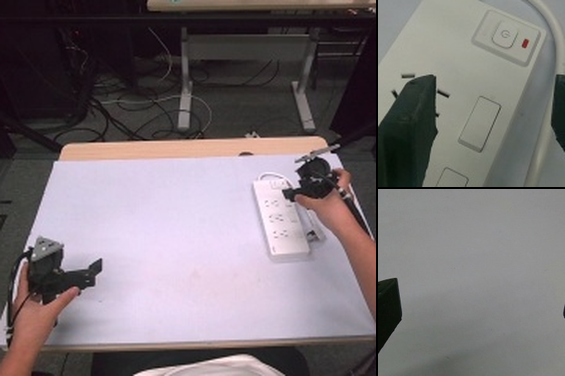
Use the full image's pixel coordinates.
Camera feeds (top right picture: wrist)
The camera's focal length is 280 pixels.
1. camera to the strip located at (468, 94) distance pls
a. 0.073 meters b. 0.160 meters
b
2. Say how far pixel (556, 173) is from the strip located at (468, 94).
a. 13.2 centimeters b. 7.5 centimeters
b
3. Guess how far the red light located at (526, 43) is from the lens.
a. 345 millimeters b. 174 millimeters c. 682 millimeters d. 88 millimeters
b
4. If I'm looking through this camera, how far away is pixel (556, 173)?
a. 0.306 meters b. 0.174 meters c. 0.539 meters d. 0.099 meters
b
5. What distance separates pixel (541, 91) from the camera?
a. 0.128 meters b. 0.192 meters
b
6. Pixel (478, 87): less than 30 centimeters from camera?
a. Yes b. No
a
